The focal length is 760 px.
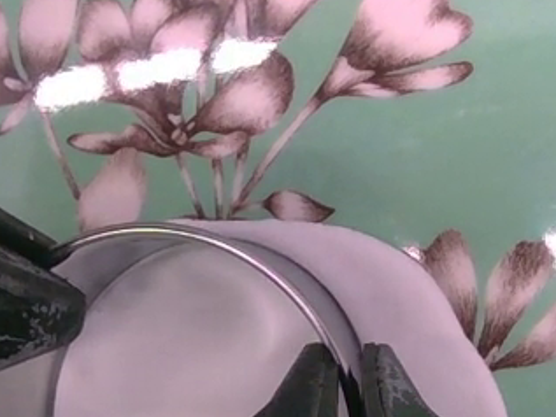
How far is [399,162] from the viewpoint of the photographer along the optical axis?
16.4 centimetres

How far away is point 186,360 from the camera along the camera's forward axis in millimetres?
167

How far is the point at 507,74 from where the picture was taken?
0.521 feet

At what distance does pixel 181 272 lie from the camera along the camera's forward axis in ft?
0.550

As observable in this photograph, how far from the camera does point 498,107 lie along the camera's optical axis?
0.159 m

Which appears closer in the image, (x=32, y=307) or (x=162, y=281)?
(x=32, y=307)

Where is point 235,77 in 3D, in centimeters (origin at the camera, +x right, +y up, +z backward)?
(-0.9, 2.9, -17.5)

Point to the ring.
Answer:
(185, 235)

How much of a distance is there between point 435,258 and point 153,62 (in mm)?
78

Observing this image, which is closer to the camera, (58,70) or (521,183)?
(521,183)

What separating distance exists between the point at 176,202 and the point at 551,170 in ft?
0.273

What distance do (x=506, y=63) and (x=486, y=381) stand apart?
0.220 ft

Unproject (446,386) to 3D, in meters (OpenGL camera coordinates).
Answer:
(0.035, -0.037, -0.153)

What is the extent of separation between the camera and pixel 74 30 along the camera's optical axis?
18.6 centimetres

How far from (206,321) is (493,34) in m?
0.087

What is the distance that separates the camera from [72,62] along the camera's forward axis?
18.6 cm

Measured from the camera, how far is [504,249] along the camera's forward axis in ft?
0.514
